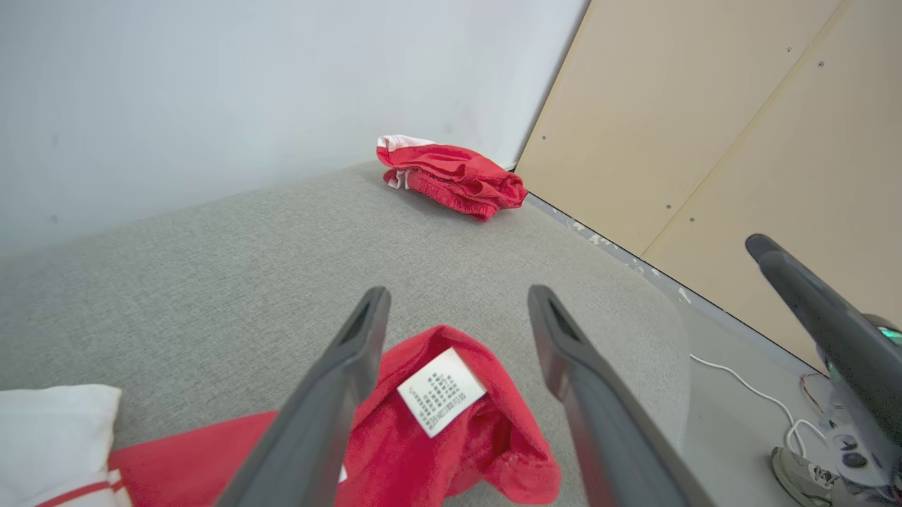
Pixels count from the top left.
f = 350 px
the white label how wide
Answer in a sentence. For the white label, the width is 2.9 cm.
